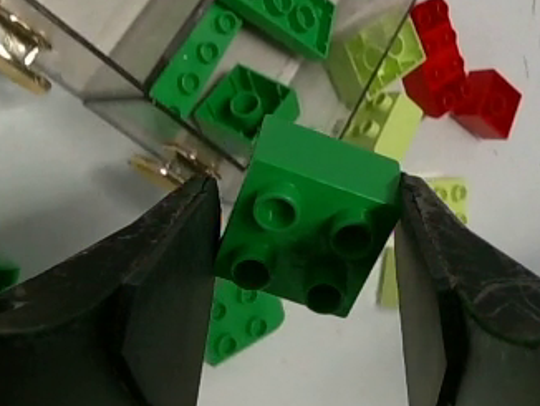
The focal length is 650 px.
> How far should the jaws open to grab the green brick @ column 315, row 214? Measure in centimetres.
3.1cm
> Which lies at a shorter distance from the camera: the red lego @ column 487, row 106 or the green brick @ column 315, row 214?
The green brick
